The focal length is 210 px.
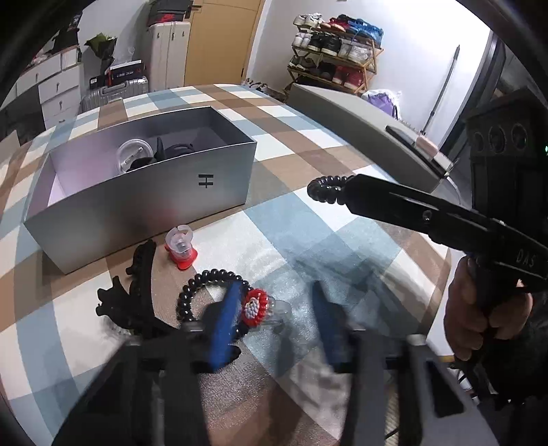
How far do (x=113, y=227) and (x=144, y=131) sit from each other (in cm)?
10.6

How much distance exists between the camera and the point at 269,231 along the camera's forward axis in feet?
0.590

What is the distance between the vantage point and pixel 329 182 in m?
0.121

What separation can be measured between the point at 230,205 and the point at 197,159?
0.062 m

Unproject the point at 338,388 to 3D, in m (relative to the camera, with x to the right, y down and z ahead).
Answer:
(0.042, 0.103, 0.109)

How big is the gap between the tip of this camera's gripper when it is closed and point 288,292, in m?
0.022

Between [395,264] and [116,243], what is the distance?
0.253 metres

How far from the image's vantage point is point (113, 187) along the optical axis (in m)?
0.096

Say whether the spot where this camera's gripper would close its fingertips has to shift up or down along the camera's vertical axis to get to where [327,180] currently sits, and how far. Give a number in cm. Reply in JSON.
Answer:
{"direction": "up", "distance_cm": 6.7}

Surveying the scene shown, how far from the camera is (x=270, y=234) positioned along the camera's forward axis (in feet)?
0.585

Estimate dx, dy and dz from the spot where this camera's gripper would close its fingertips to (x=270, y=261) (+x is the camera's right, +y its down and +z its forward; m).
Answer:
(-0.003, -0.014, 0.031)

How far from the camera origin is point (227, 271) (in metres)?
0.147

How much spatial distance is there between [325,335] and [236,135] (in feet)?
0.527

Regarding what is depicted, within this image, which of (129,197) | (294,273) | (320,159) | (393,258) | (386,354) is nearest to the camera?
(386,354)

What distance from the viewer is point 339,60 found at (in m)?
1.038

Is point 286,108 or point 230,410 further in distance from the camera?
point 286,108

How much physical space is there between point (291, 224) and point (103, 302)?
162 millimetres

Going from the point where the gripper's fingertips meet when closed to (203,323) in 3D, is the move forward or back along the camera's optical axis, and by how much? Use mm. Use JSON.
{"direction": "back", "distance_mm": 52}

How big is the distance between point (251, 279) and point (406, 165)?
0.357 metres

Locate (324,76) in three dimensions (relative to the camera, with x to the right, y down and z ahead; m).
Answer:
(0.351, -1.115, 1.155)

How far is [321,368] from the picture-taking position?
11.7cm

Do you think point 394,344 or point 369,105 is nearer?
point 394,344

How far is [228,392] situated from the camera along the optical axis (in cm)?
9.6

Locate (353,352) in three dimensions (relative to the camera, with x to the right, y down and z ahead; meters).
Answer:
(0.029, 0.044, 0.066)

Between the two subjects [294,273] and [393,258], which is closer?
[294,273]

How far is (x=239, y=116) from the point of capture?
0.330 m

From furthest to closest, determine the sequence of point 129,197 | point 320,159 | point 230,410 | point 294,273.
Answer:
point 320,159 → point 294,273 → point 129,197 → point 230,410
